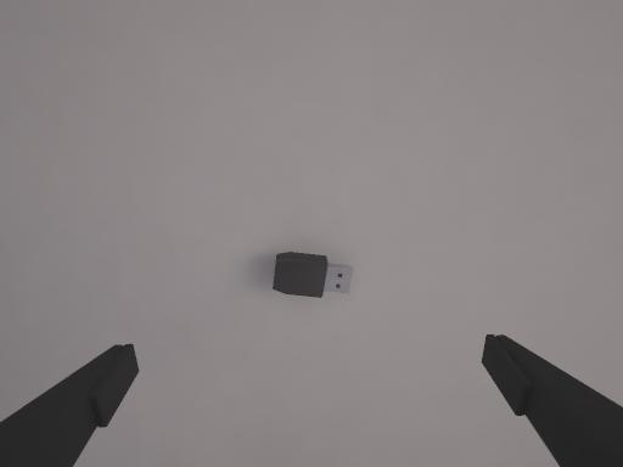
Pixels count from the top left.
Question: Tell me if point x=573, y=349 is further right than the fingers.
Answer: yes

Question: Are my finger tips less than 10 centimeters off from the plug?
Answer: yes

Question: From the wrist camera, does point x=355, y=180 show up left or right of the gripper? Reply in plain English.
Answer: From the hand's current position, point x=355, y=180 is to the right.

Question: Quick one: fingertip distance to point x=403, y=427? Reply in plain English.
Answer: Straight-line range from the fingertips to point x=403, y=427: 13.1 centimeters.

